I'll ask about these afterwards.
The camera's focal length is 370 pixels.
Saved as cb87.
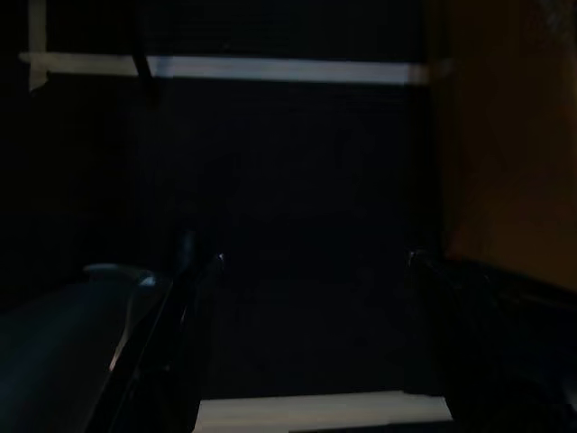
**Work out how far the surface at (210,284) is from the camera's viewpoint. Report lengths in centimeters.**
Close to 9.1 centimeters.

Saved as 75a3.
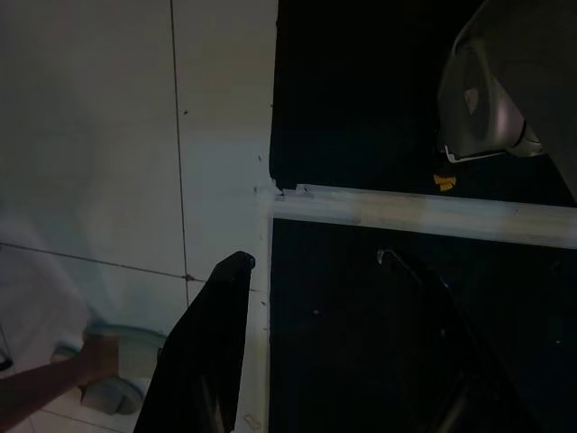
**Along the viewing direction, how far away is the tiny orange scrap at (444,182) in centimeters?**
Looks like 60.4 centimeters.

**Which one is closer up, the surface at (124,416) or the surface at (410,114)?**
The surface at (410,114) is closer.

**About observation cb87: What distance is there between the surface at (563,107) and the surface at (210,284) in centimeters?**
Straight line: 43.5 centimeters.

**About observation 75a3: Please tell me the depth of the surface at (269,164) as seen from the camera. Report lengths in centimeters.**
Roughly 67.6 centimeters from the viewpoint.

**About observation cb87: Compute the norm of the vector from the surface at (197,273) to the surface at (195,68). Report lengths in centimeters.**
It's about 68.2 centimeters.

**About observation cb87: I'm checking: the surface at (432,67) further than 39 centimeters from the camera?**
yes

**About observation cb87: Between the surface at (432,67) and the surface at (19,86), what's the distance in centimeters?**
I'd say 77.1 centimeters.

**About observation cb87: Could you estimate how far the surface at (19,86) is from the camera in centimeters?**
That's 67.9 centimeters.

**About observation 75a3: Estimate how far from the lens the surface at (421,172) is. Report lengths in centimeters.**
About 61.1 centimeters from the camera.

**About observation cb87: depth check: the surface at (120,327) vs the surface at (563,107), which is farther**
I think the surface at (563,107).

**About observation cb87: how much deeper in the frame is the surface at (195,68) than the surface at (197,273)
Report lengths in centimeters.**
The surface at (195,68) sits 60.1 centimeters further back.

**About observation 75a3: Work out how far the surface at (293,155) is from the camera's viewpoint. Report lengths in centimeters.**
The depth is 65.8 centimeters.

